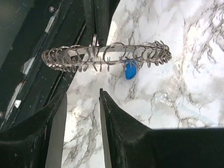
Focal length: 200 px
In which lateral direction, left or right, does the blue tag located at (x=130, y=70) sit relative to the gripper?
Confirmed: right.
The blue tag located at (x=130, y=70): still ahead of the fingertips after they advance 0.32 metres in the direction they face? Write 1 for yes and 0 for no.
0
